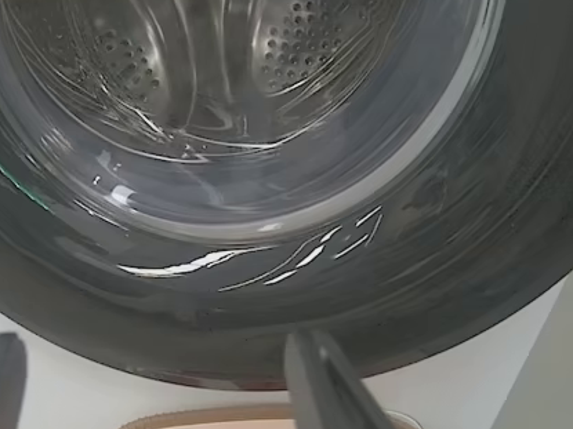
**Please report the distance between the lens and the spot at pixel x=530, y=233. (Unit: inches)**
16.8

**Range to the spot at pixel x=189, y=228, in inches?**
18.7

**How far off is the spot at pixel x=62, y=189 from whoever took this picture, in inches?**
17.8

